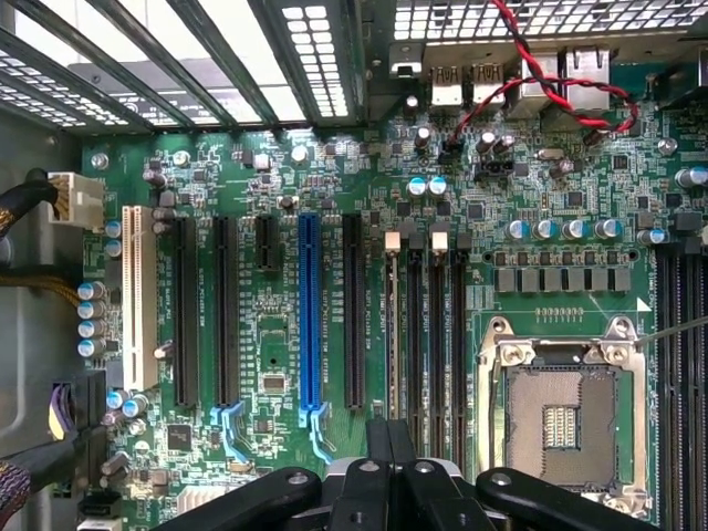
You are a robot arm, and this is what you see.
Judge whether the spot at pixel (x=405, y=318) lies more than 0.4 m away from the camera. no
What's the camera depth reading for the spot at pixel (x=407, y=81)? 0.197 m
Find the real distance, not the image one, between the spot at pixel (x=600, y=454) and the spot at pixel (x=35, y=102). 0.288 m
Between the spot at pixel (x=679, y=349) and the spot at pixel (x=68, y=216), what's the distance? 0.284 m
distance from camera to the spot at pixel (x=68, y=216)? 0.192 m
